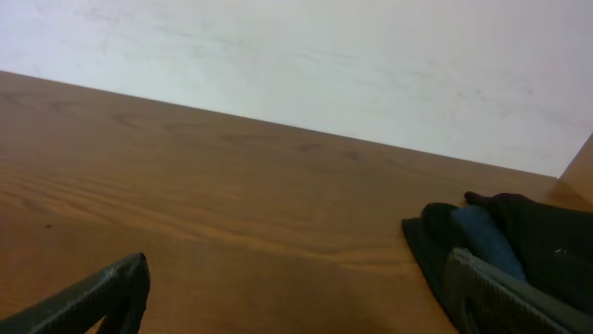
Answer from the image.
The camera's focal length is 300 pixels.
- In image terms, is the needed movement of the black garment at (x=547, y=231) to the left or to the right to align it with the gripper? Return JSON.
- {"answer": "left"}
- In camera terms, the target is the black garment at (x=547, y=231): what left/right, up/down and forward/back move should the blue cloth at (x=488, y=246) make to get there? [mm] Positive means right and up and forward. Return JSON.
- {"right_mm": 88, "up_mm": 12, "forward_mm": 23}
